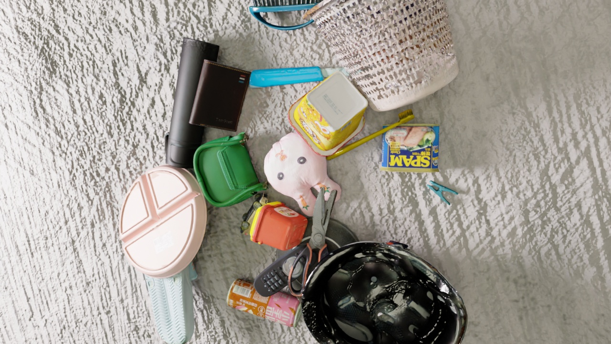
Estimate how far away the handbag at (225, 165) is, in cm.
84.6
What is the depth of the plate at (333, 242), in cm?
85.6
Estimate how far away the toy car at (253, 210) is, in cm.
86.3
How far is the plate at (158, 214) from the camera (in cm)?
87.3
